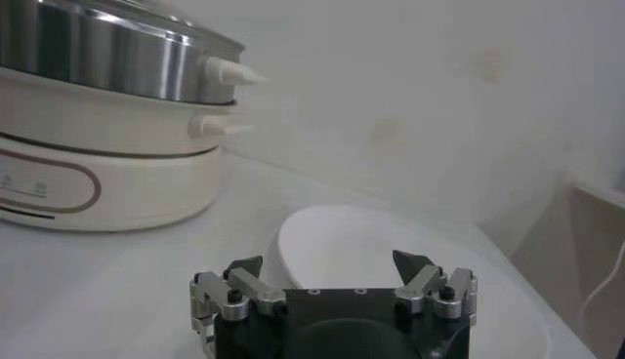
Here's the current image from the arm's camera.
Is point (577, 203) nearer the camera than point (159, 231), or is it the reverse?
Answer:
The nearer to the camera, of point (577, 203) and point (159, 231), is point (159, 231).
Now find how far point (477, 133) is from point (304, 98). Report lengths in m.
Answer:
Point (304, 98) and point (477, 133) sit about 0.361 metres from each other.
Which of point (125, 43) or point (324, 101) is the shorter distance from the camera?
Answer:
Comparing how far point (125, 43) and point (324, 101) are from the camera, the nearer is point (125, 43).
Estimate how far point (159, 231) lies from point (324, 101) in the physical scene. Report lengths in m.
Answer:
Between point (324, 101) and point (159, 231), the distance is 0.428 metres.
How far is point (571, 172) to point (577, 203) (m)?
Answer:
Taking depth into account, point (571, 172) and point (577, 203) are 0.068 metres apart.
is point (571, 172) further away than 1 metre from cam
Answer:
No.
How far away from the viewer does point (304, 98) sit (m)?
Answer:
Point (304, 98) appears at a camera distance of 0.676 metres.
